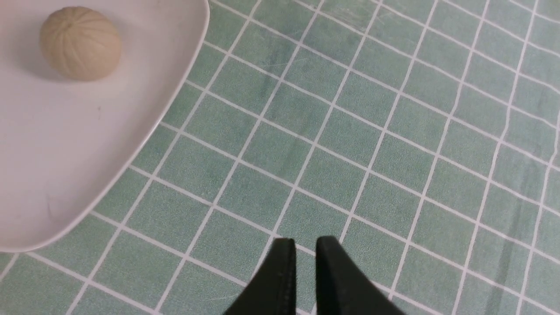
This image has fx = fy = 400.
**When you look at this picture and think about how far things are from the camera, which would you say is nearer, the surface at <133, 236> or the surface at <394, 47>?**
the surface at <133, 236>

**what depth is the plate at <66, 152> at
Roughly is fine.**
28 centimeters

**Which of the surface at <492, 212> and the surface at <1, 193> is at the greater distance from the camera?**
the surface at <492, 212>

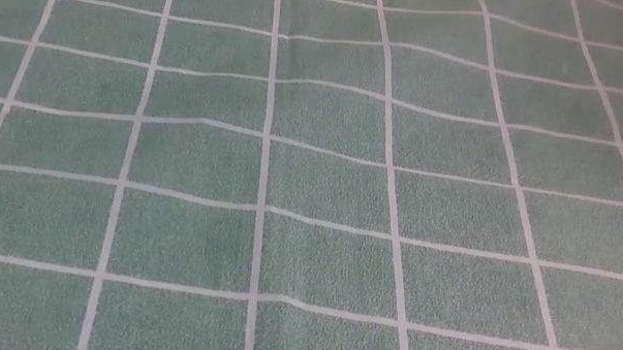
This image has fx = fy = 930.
**When you look at this picture and think about how far things are from the camera, which would you say is nearer, the surface at <307, 110> or the surface at <253, 319>?**
the surface at <253, 319>

**what depth is the surface at <271, 242> at
Roughly is fine.**
30 centimeters

**Which of the surface at <359, 252> and the surface at <253, 2> is at the greater distance from the camera?**
the surface at <253, 2>

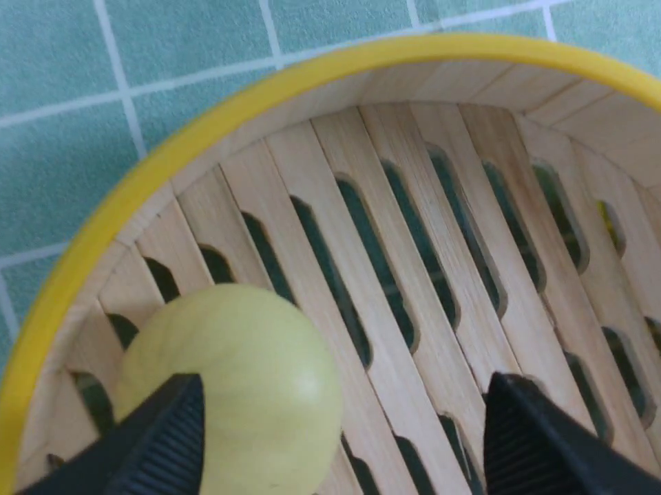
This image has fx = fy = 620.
**When you look at this picture and think about how far things are from the camera, which would you say is nearer, the surface at <390, 181> or the smooth pale yellow bun at <236, 371>?**
the smooth pale yellow bun at <236, 371>

**what depth is the bamboo steamer at <105, 207> at
Roughly is fine.**
14 centimeters

**Which of the surface at <91, 272> and the surface at <131, 97> is at the greater distance from the camera?**
the surface at <131, 97>

